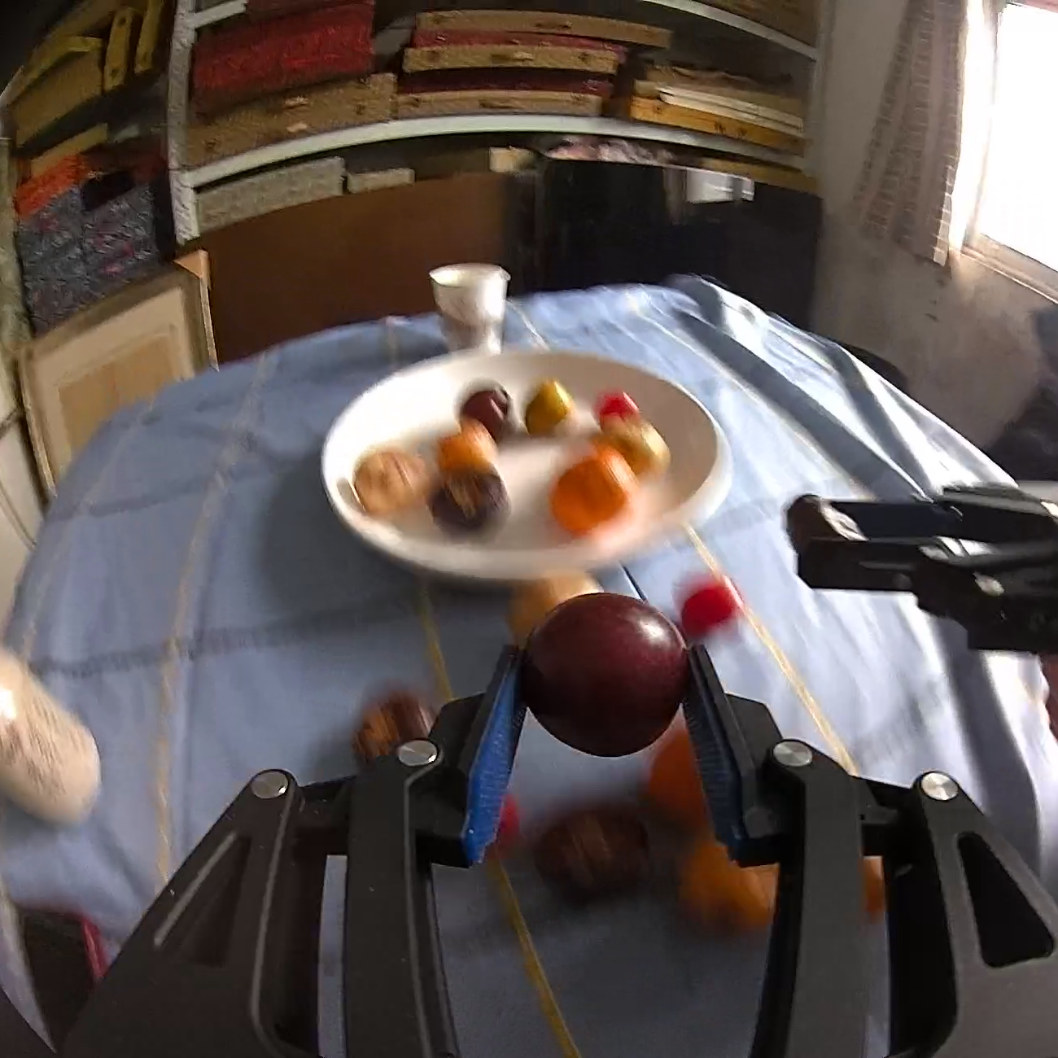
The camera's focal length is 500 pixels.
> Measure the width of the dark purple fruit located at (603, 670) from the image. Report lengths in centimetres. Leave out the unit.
3.7
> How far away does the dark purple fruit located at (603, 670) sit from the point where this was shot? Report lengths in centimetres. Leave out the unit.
10.3
